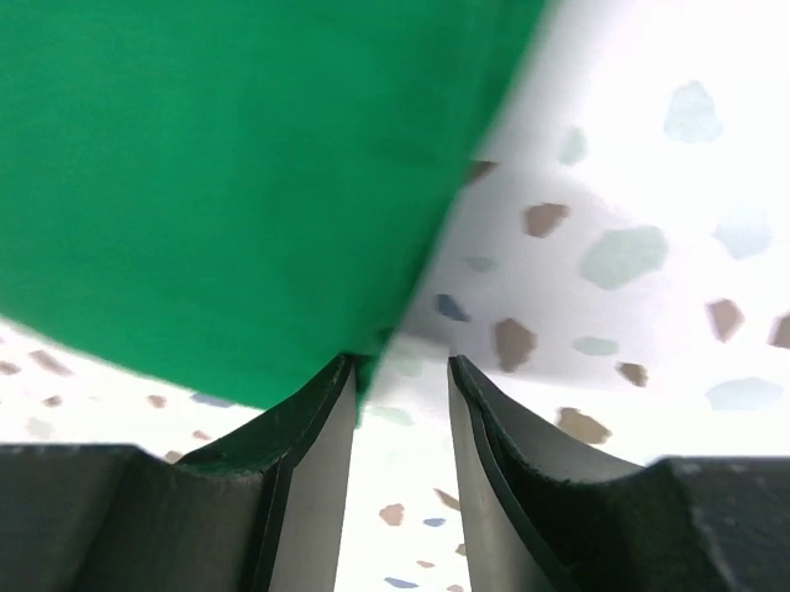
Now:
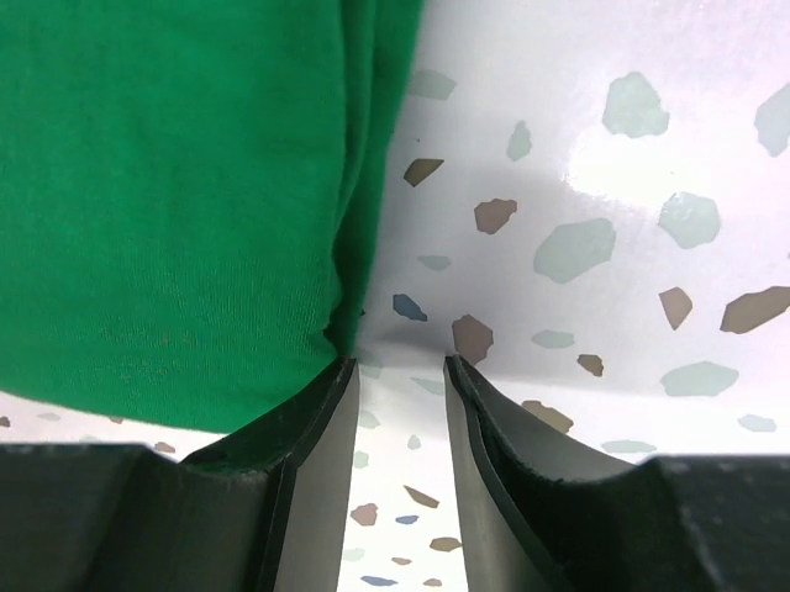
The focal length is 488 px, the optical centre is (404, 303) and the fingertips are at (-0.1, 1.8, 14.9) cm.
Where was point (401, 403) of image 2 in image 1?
[437, 403]
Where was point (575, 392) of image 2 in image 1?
[615, 401]
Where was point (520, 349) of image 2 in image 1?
[559, 355]
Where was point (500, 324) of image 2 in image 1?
[541, 329]
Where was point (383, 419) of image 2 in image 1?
[417, 419]
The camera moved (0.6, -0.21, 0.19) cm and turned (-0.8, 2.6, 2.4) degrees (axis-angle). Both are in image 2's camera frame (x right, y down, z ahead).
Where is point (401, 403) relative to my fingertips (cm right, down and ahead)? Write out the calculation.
Same point in image 1: (437, 403)
Lens distortion: small
Without the rotation = (437, 403) rotated by (0.8, -2.6, -2.4) degrees = (419, 395)
Shift in x = 419 − 401 = 18 px
Pixels from centre = 419 − 404 = 15 px
Depth = (focal length × move right − pixels from centre × move ahead) / shift = (488 × 0.6 − 15 × 0.19) / 18 = (292.8 − 2.85) / 18 = 289.95 / 18 = 16.1 cm
Right of the camera = (x − centre x) × depth / focal length = (401 − 404) × 16.1 / 488 = -0.1 cm
Down from the camera = (y − centre y) × depth / focal length = (403 − 303) × 16.1 / 488 = 3.3 cm
From the fingertips = (right, down, depth) − fingertips = (-0.1, 3.3, 16.1) − (-0.1, 1.8, 14.9) = (0.0, 1.5, 1.2) cm
Between the fingers? no
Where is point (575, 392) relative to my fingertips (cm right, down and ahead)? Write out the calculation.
Same point in image 1: (615, 401)
Lens distortion: small
Without the rotation = (615, 401) rotated by (0.8, -2.6, -2.4) degrees = (592, 384)
Shift in x = 592 − 575 = 17 px
Pixels from centre = 592 − 404 = 188 px
Depth = (focal length × move right − pixels from centre × move ahead) / shift = (488 × 0.6 − 188 × 0.19) / 17 = (292.8 − 35.72) / 17 = 257.08 / 17 = 15.1 cm
Right of the camera = (x − centre x) × depth / focal length = (575 − 404) × 15.1 / 488 = 5.3 cm
Down from the camera = (y − centre y) × depth / focal length = (392 − 303) × 15.1 / 488 = 2.8 cm
From the fingertips = (right, down, depth) − fingertips = (5.3, 2.8, 15.1) − (-0.1, 1.8, 14.9) = (5.4, 1.0, 0.2) cm
Between the fingers? no
